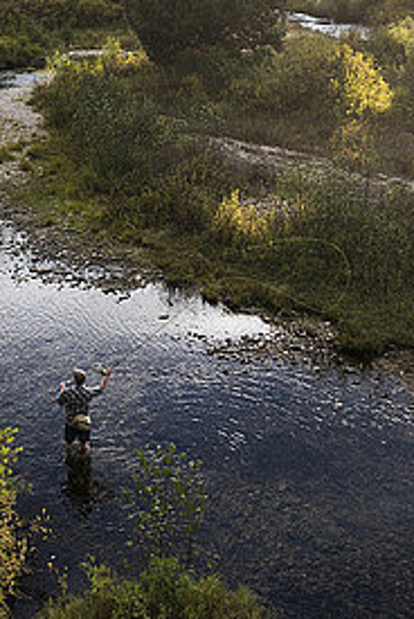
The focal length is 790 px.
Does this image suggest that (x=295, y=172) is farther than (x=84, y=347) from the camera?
Yes

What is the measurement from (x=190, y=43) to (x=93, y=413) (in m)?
21.8

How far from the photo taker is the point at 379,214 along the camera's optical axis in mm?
19057

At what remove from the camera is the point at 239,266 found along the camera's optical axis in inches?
736

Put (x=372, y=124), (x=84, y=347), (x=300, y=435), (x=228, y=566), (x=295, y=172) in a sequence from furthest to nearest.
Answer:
1. (x=372, y=124)
2. (x=295, y=172)
3. (x=84, y=347)
4. (x=300, y=435)
5. (x=228, y=566)

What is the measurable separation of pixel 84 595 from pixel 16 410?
4.55 meters

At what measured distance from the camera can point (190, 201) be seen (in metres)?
20.8

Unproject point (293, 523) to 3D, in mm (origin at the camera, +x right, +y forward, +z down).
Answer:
(1113, 11026, 2738)

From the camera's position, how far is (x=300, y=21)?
58.5 m

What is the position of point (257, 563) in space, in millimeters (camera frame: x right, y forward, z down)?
(591, 10213, 3009)

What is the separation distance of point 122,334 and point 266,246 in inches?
185

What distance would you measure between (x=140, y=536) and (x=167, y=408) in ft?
10.6

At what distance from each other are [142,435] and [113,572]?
10.4 ft

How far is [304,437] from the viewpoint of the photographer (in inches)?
510

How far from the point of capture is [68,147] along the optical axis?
87.7ft

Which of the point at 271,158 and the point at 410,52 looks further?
the point at 410,52

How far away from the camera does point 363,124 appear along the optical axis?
27.3 m

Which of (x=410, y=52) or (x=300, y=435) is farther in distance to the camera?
(x=410, y=52)

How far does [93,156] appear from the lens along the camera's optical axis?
24.6m

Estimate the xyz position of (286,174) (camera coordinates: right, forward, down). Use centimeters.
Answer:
(222, 2192, -376)

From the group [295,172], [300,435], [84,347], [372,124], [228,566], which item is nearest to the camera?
[228,566]

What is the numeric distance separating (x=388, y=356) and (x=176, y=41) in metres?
19.9

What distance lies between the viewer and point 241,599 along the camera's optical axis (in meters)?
9.13
